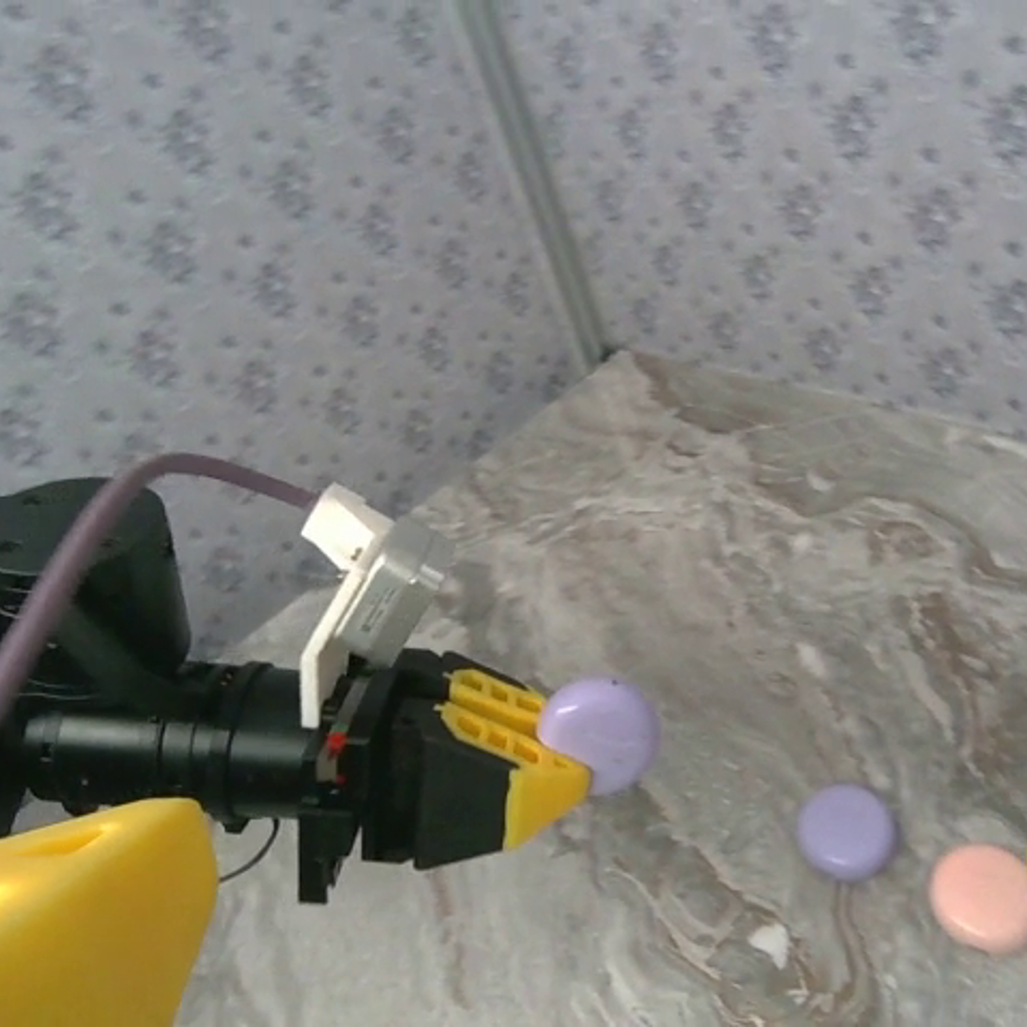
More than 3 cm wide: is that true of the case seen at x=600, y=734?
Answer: Yes
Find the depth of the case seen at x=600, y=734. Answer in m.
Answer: Approximately 0.324 m
